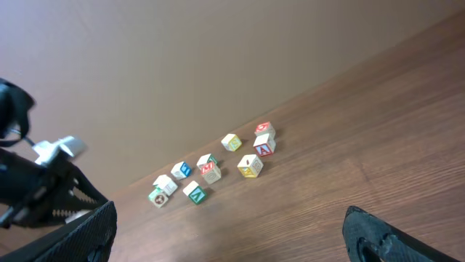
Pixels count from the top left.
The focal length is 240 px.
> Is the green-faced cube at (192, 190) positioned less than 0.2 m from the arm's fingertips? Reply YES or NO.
NO
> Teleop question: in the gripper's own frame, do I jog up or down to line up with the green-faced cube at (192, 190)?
down
